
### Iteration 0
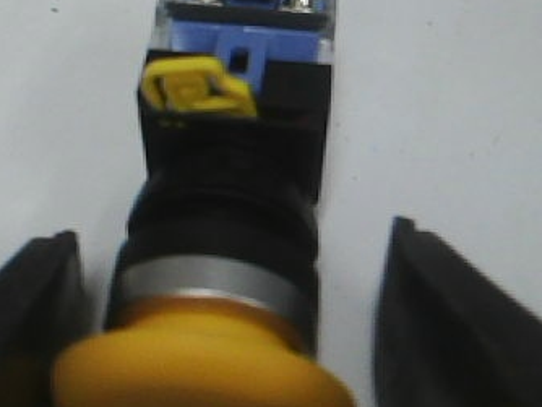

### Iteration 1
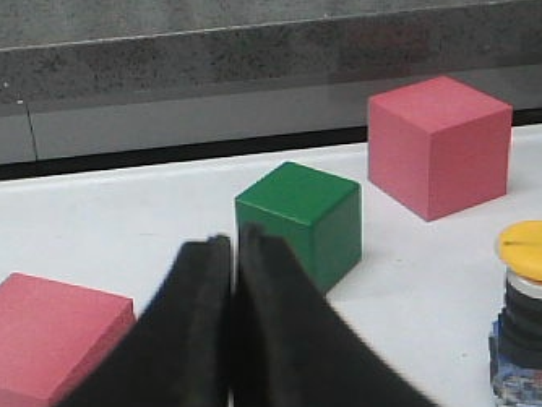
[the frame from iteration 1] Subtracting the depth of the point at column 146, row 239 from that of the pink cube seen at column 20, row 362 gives -0.175 m.
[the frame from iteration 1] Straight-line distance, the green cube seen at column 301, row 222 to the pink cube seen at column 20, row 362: 0.152 m.
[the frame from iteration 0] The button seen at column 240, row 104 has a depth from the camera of 0.116 m.
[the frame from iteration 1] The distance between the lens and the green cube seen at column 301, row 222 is 0.399 m.
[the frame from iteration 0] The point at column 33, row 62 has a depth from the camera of 0.169 m.
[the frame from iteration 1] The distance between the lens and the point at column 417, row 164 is 0.468 m.
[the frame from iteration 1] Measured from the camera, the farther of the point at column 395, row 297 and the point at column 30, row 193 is the point at column 30, row 193.
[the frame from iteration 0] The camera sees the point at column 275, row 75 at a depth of 0.120 m.
